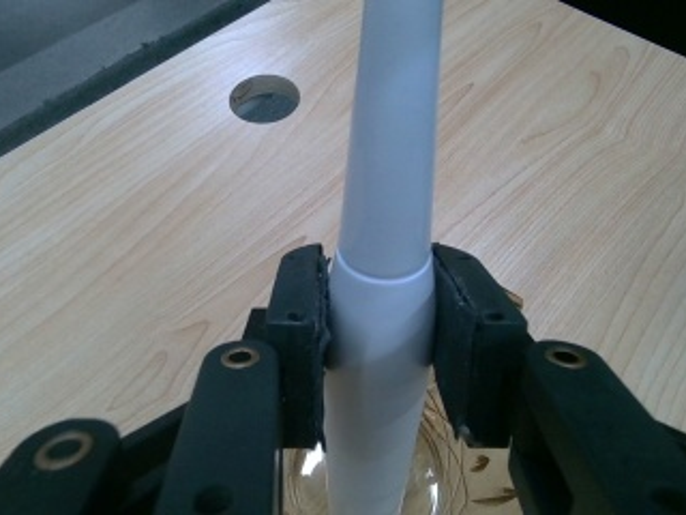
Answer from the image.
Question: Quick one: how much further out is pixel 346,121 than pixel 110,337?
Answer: approx. 8.0cm

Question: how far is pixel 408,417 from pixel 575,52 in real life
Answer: approx. 35.2cm

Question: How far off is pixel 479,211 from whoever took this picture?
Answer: approx. 27.9cm

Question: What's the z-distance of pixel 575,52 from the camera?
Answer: approx. 35.5cm

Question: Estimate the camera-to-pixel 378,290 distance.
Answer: approx. 8.8cm

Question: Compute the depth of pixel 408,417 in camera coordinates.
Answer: approx. 10.7cm

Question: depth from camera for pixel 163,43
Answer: approx. 128.3cm

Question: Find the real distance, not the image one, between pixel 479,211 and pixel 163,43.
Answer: approx. 129.3cm

